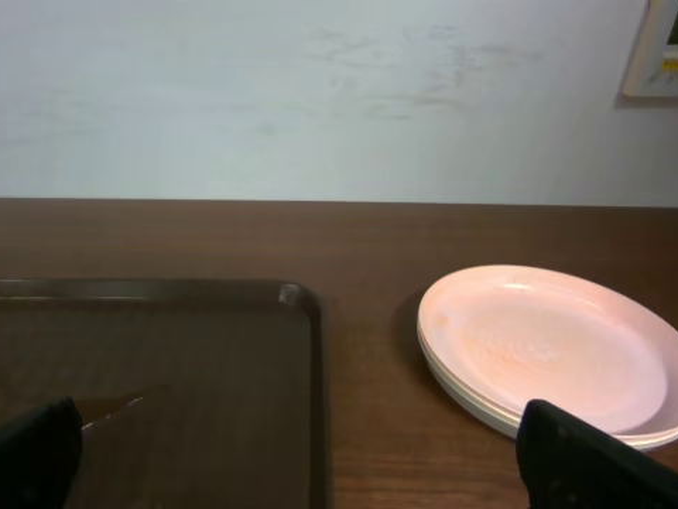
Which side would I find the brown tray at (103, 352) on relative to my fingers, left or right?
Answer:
left
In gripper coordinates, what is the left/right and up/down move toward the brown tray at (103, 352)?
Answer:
left by 0.154 m and down by 0.151 m
